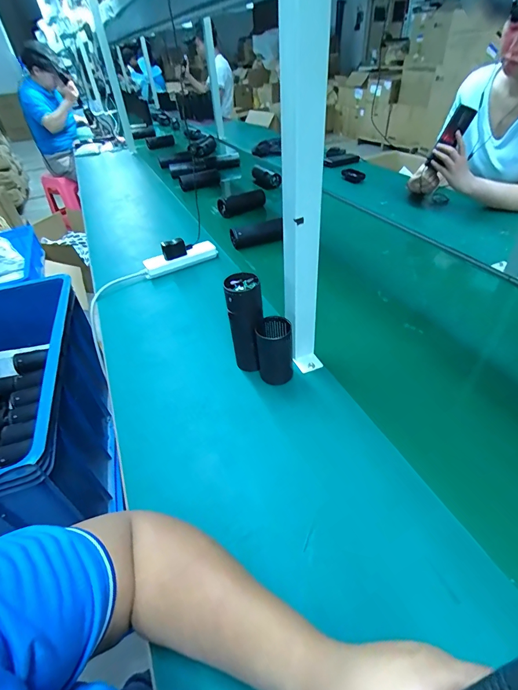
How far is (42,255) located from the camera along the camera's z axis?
1.673 meters

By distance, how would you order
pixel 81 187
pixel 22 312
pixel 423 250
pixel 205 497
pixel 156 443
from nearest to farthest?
pixel 205 497
pixel 156 443
pixel 22 312
pixel 423 250
pixel 81 187

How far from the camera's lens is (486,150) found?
1042 millimetres

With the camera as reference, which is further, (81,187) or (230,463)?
(81,187)

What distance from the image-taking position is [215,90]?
79.93 inches

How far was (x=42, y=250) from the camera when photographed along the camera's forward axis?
1.687 metres

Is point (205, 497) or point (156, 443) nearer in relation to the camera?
point (205, 497)

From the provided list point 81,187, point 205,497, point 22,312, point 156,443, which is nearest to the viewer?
point 205,497

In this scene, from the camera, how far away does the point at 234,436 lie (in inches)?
19.50

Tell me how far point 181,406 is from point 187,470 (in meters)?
0.116

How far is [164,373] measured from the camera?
60.3 cm

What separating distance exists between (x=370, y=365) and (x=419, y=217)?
0.553 m

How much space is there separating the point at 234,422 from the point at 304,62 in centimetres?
44.0

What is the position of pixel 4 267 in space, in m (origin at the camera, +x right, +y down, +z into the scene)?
(-1.140, -0.349, 1.548)

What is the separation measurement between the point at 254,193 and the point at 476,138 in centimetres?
69.5

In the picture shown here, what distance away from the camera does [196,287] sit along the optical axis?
2.749 feet

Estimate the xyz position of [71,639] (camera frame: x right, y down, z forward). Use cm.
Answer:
(-11.7, 18.4, 21.6)

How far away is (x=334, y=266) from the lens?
121.0cm

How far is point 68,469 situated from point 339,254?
0.984 meters

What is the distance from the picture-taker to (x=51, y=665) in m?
0.198

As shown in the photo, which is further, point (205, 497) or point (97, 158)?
point (97, 158)

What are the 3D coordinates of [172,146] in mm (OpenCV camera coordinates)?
(-503, -1163, 2020)

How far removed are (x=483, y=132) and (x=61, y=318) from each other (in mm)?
1265
